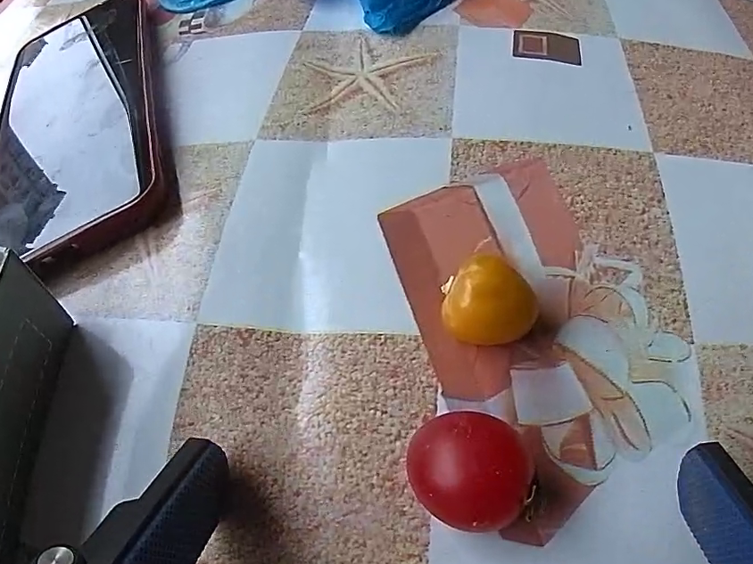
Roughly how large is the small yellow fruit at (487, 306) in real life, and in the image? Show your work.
Real span: about 2.0 cm
Opposite edges: (455, 274), (519, 338)
Span in the image = sqrt((519 - 455)^2 + (338 - 274)^2) = 91 px
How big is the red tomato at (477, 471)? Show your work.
Real span: about 2.3 cm
Opposite edges: (407, 471), (533, 471)
Span in the image = 533 - 407 = 126 px
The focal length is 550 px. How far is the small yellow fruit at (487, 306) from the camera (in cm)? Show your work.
Distance from the camera = focal length * real span / span in the image = 550 * 2.0 / 91 = 12.1 cm
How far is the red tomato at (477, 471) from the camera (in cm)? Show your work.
Distance from the camera = focal length * real span / span in the image = 550 * 2.3 / 126 = 10.0 cm
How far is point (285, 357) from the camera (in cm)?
12.6
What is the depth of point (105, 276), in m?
0.137
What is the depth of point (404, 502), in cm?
10.9
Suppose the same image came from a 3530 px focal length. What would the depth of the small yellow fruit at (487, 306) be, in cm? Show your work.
Distance from the camera = focal length * real span / span in the image = 3530 * 2.0 / 91 = 77.6 cm
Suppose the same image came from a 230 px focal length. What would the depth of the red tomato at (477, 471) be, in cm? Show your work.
Distance from the camera = focal length * real span / span in the image = 230 * 2.3 / 126 = 4.2 cm
